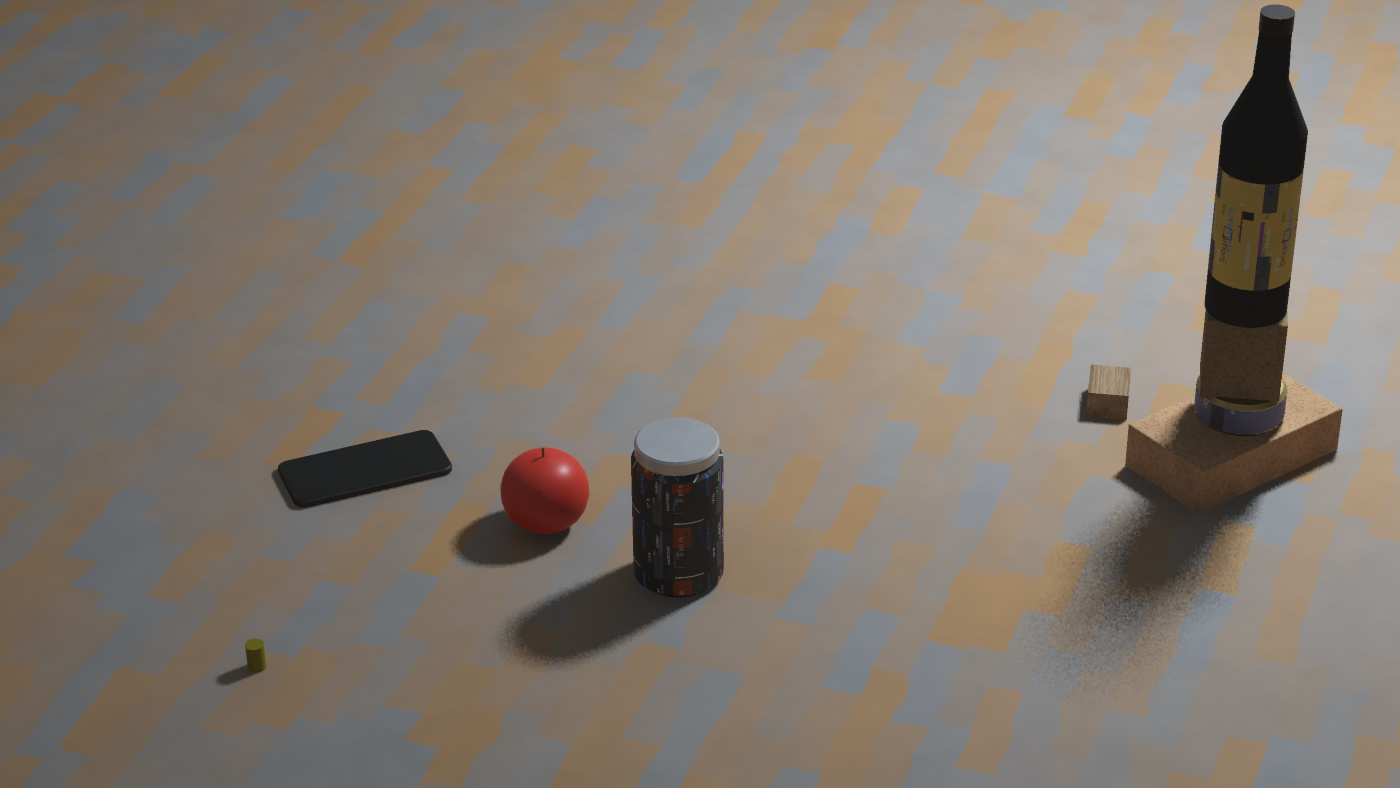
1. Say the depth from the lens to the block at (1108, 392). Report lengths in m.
2.86 m.
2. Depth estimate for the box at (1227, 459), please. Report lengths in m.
2.72 m from the camera.
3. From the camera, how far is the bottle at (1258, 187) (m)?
2.61 m.
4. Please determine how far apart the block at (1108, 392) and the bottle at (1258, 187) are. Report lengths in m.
0.32 m or so.
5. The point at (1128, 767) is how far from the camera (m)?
About 2.43 m from the camera.
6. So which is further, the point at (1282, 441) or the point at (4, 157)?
The point at (4, 157) is farther.
